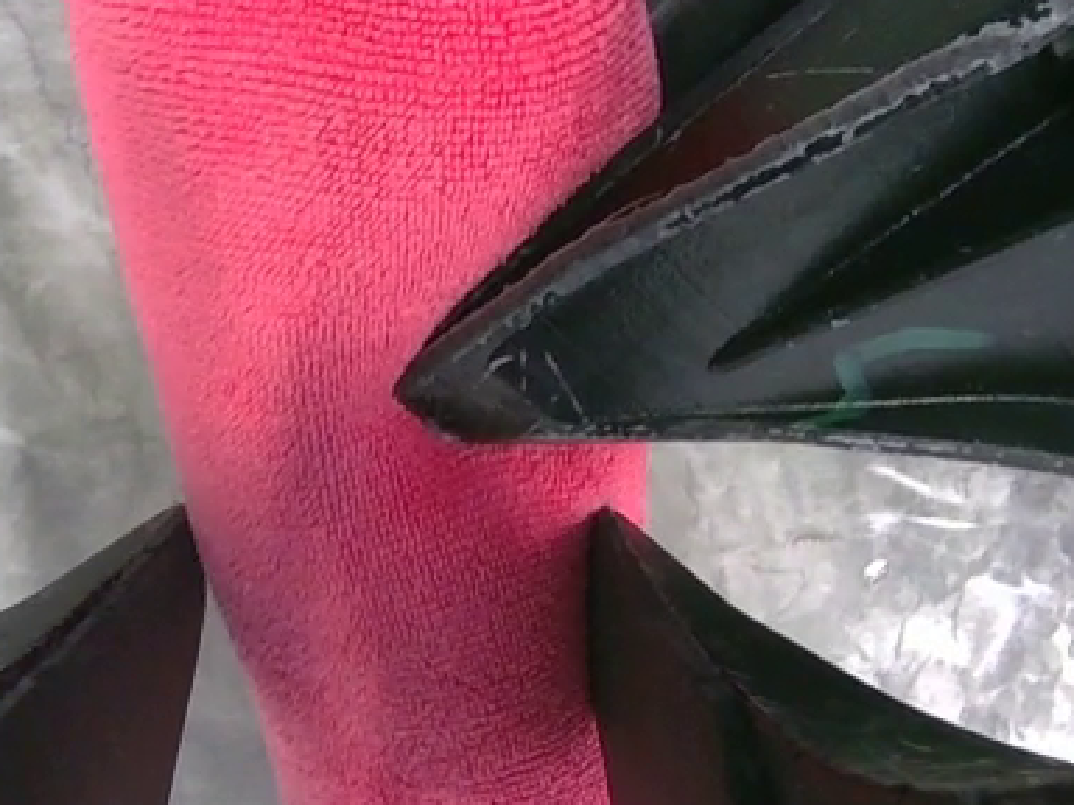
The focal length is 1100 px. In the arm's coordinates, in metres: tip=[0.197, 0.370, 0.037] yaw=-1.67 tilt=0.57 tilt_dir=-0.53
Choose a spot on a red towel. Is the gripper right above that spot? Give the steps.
Red towel: pixel (351, 434)
Going straight down, the gripper lands at: (389, 535)
Gap right in the picture ≈ -0.007 m
Gap up in the picture ≈ 0.021 m
Picture right, in the arm's axes = (cos(yaw), sin(yaw)) = (cos(-1.67), sin(-1.67)) = (-0.099, -0.995)
Picture up, in the arm's axes = (-sin(yaw), cos(yaw)) = (0.995, -0.099)
Move = gap right · picture right + gap up · picture up = -0.007 · (-0.099, -0.995) + 0.021 · (0.995, -0.099) = (0.022, 0.005) m
Target = tip + move = (0.197, 0.370) + (0.022, 0.005) = (0.219, 0.375) m
Distance to move = √(0.022² + 0.005²) = 0.023 m
Lined up (within 0.02 m)? 0.023 ≥ 0.02, so no
